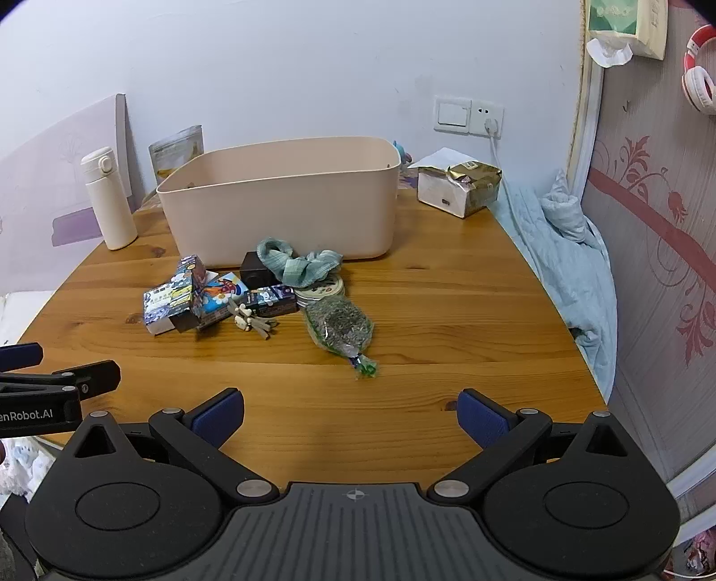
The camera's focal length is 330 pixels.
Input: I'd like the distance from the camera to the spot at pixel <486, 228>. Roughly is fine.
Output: Roughly 48 centimeters.
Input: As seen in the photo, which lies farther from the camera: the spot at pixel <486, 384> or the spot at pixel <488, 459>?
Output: My answer is the spot at pixel <486, 384>.
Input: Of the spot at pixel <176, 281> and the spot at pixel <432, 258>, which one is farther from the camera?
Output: The spot at pixel <432, 258>, it's more distant.
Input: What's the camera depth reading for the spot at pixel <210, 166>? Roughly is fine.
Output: I'd say 46 centimeters.
